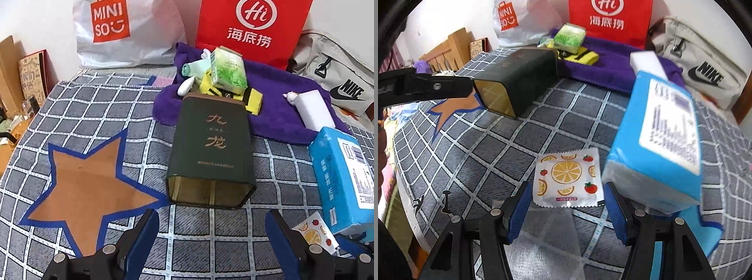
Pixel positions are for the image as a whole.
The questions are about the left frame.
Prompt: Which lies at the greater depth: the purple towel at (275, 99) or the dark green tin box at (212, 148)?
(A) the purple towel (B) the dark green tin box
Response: A

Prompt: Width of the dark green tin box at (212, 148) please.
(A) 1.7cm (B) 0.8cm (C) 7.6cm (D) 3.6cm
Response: C

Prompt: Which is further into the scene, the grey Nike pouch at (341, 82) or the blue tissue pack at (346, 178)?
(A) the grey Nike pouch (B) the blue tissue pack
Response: A

